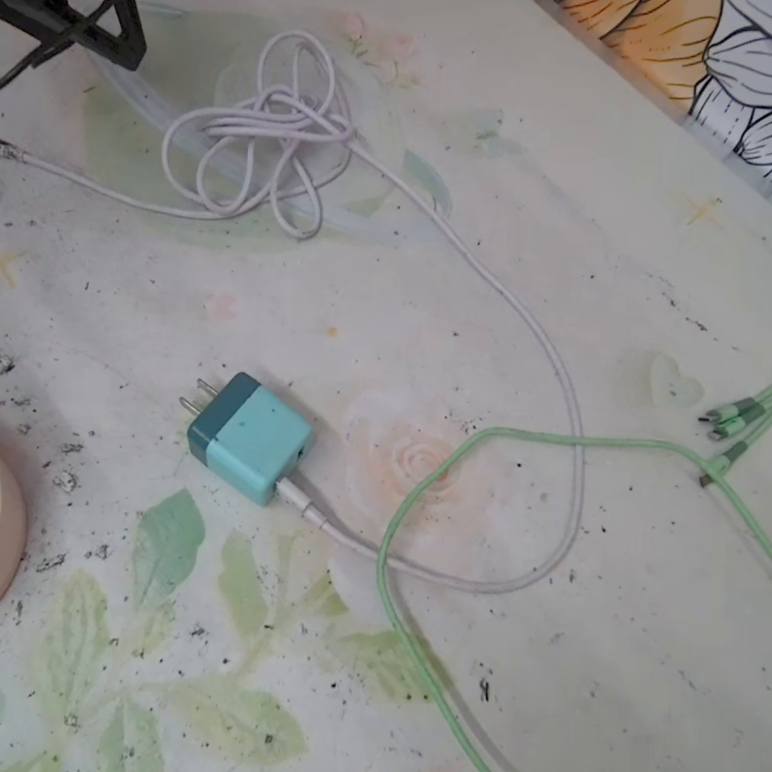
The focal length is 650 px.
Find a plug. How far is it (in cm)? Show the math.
Location: (251, 437)
Opposite edges: (203, 402), (291, 469)
Apparent size = √((291 − 203)² + (469 − 402)²) = 111 px
Actual size ≈ 5.0 cm
Distance from the camera = focal length × actual size / apparent size = 650 × 5.0 / 111 = 29.3 cm
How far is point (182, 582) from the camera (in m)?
0.29
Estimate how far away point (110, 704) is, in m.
0.27
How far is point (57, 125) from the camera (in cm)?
38.6
